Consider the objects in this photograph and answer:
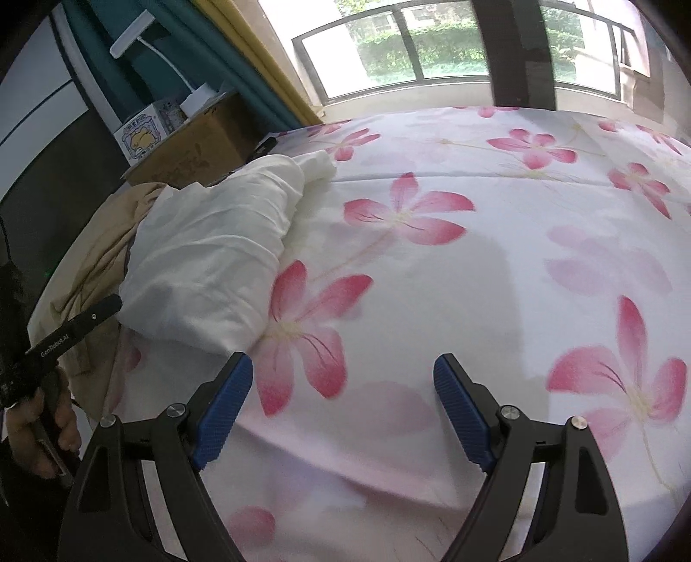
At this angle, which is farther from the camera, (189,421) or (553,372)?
(553,372)

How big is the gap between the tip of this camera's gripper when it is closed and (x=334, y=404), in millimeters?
23

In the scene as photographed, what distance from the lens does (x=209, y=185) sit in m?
0.435

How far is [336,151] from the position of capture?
1.022 feet

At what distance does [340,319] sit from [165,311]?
0.124 m

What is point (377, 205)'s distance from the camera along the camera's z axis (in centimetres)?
21.3

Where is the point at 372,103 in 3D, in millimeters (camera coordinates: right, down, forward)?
(199, -1263, 1497)

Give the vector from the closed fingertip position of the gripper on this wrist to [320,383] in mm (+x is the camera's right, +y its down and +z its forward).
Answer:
(-14, 14, 8)

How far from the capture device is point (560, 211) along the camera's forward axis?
13.4 cm

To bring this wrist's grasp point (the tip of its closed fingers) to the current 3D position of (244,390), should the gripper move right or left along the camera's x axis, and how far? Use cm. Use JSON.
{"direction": "left", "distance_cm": 4.5}

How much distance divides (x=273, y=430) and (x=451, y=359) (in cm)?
9.9

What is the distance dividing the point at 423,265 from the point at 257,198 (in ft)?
0.429

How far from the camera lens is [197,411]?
0.073 m

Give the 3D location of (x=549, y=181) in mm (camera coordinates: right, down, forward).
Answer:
(163, -85, 152)

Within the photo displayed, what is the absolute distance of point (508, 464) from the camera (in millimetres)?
50

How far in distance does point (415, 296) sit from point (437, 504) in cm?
11.1

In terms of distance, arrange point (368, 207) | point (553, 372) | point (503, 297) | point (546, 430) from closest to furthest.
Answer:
point (546, 430) → point (553, 372) → point (503, 297) → point (368, 207)

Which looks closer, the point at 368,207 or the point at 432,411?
the point at 432,411

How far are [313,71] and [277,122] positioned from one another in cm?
159.8

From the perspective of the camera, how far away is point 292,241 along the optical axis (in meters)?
0.223

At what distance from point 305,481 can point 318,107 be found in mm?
2104

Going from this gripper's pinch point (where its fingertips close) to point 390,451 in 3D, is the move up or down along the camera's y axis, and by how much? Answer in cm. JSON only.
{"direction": "down", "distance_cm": 3.6}

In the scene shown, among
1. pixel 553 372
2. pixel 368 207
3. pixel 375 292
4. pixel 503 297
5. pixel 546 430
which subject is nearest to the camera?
pixel 546 430

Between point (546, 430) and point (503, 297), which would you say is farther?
point (503, 297)

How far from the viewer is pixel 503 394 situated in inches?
3.81

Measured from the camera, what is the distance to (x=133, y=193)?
0.938 ft

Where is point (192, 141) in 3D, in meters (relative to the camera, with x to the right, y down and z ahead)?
(-0.275, -0.268, 0.374)
